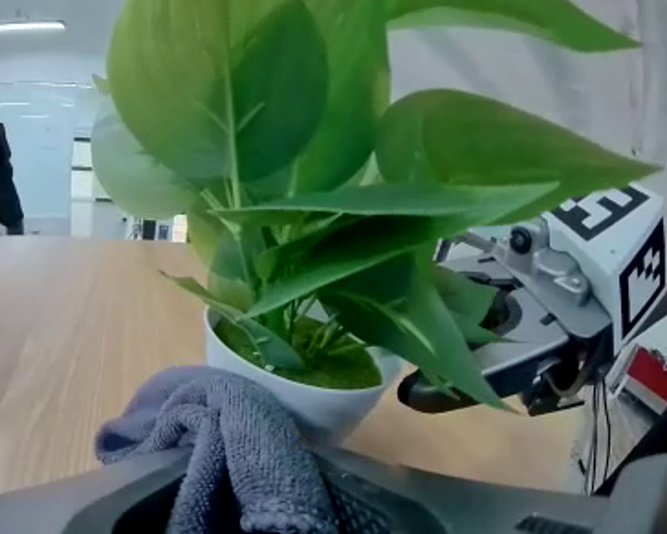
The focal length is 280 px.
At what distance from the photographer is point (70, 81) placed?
2732 millimetres

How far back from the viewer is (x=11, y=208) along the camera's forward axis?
939 mm

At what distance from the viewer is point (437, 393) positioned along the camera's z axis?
14.4 centimetres

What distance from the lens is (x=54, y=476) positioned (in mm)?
80

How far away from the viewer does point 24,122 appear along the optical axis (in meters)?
2.307

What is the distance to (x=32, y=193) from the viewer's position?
8.410 ft

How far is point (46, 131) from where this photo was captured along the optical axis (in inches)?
102.86

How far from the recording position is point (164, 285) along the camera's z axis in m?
0.400

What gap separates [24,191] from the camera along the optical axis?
246.7cm
